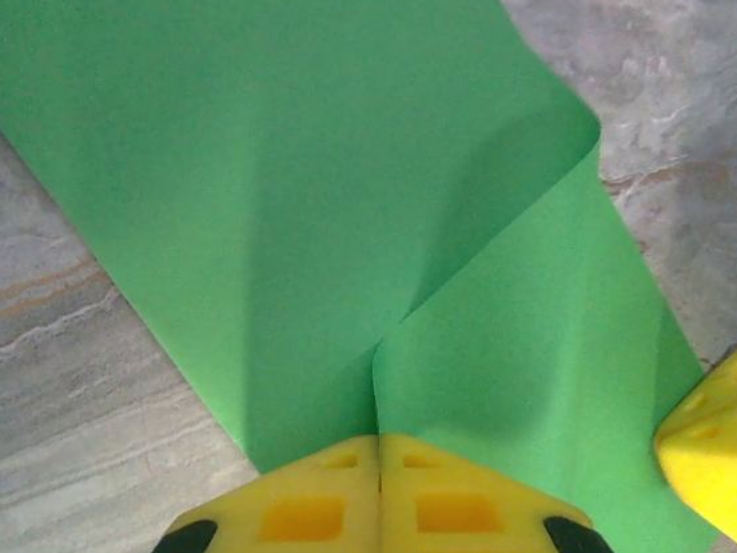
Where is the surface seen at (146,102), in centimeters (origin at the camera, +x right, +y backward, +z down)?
(-3.7, -8.6, -2.9)

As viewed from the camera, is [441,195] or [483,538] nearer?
[483,538]

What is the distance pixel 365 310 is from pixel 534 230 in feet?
0.14

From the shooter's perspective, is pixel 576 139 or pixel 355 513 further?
pixel 576 139

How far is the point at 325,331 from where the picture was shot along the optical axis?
0.313ft

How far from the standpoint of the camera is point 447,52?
108 mm

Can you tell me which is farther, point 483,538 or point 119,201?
point 119,201

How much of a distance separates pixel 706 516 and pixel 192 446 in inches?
4.34

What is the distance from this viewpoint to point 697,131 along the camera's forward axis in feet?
0.45

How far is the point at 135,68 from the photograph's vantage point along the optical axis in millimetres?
86

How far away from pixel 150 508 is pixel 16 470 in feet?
0.07

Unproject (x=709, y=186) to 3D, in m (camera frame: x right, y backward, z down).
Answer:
(0.090, -0.137, -0.024)

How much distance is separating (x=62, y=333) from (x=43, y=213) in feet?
0.06

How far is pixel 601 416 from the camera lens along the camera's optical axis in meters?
0.12

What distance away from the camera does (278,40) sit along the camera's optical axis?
0.312 feet

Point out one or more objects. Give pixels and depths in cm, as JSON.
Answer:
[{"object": "paper", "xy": [335, 174], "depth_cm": 9.8}]

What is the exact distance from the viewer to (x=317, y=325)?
9.5 cm

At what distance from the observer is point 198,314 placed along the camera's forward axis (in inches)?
3.46
